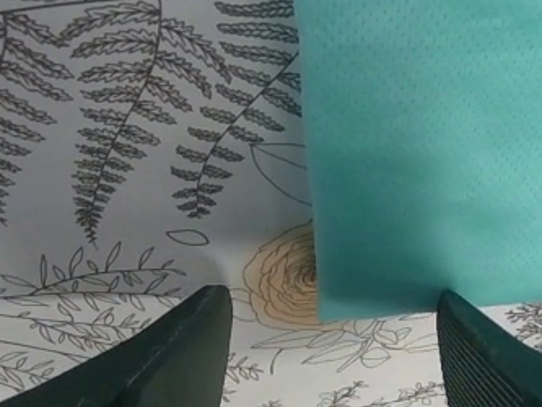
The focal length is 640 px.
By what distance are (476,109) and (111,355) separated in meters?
0.073

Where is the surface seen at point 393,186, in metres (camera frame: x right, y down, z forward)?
(0.023, -0.003, 0.120)

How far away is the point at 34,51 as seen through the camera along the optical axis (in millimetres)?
110

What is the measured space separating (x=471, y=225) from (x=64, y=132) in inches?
3.18

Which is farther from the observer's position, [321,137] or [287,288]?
[287,288]

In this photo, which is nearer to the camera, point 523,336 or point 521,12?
point 521,12

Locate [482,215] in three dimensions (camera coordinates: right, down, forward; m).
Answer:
(0.043, 0.002, 0.126)

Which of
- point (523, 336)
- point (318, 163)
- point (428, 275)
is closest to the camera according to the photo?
point (318, 163)

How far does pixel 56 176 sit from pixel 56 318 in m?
0.043

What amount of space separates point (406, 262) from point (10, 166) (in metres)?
0.081

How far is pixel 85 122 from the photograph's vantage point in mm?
120

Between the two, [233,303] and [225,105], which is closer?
[225,105]

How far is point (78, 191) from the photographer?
131mm

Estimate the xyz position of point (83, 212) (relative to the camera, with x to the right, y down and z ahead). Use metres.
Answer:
(-0.038, 0.002, 0.135)

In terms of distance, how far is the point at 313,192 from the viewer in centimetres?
12.3

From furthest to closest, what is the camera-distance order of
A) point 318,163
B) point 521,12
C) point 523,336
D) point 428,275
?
point 523,336 → point 428,275 → point 318,163 → point 521,12

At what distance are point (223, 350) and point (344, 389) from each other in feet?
0.215

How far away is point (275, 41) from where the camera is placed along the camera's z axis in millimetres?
114

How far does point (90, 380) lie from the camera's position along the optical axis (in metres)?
0.091

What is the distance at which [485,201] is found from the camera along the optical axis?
124 mm

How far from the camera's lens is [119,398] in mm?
84

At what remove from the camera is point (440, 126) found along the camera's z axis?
0.111 m

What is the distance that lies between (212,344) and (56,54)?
0.062 meters
